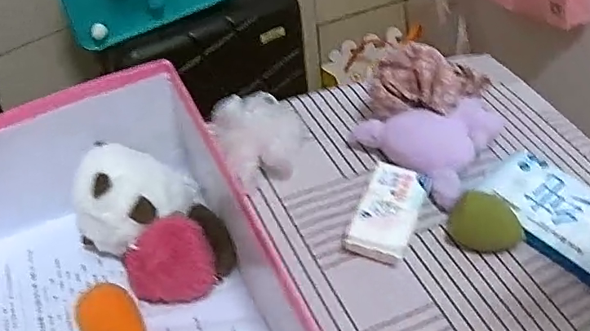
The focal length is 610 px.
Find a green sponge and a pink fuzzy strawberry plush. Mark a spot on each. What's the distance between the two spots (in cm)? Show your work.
Green sponge: at (481, 222), depth ≈ 39.6 cm
Pink fuzzy strawberry plush: at (169, 263), depth ≈ 36.8 cm
Difference in the image plane ≈ 20.2 cm
Depth difference = 39.6 − 36.8 = 2.8 cm
Straight-line distance = √(difference in the image plane² + depth difference²) = √(20.2² + 2.8²) = 20.4 cm
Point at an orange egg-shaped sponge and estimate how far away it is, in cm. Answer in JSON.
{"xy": [110, 322], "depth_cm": 35.2}
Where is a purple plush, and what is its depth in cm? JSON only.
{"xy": [436, 145], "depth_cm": 44.7}
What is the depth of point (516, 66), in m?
1.22
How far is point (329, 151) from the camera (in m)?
0.49
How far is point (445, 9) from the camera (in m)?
1.29
